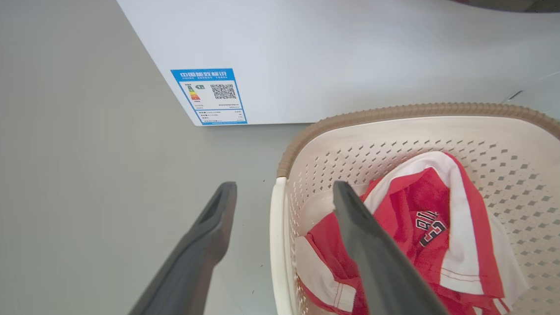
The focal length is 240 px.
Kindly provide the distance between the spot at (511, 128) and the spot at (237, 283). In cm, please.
37.2 cm.
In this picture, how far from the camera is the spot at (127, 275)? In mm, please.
333 mm.
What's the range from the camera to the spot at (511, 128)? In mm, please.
241 mm.
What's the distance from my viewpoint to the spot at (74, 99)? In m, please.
0.471 m.
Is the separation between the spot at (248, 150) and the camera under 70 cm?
Yes.
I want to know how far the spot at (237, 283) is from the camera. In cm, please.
32.2 cm.
